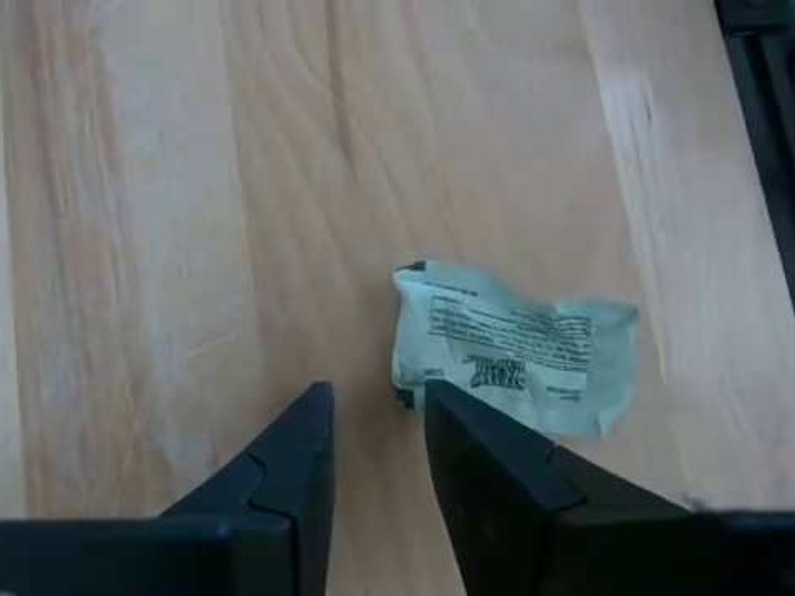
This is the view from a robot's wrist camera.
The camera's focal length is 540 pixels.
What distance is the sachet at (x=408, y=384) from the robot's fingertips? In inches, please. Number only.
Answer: 0.3
